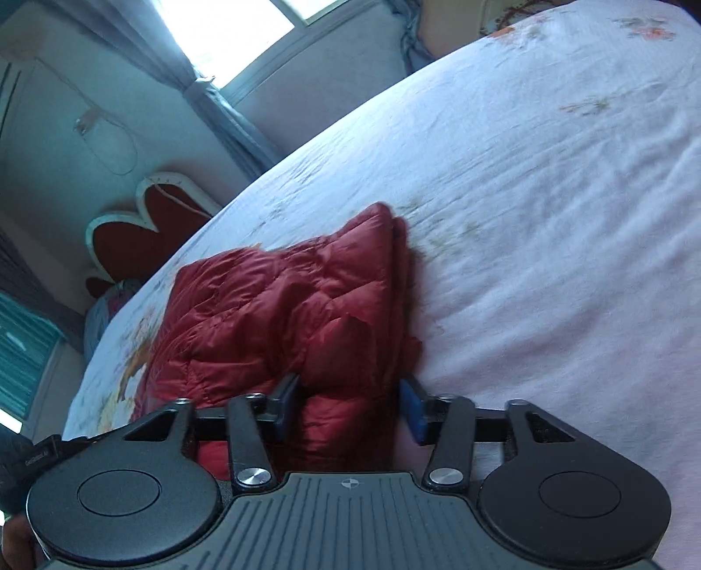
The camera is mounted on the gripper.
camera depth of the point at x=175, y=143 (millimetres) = 1295
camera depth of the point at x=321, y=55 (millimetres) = 1076
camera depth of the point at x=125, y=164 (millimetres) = 1306
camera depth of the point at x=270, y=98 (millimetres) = 1209
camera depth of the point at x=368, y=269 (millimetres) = 168
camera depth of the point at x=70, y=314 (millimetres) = 1631
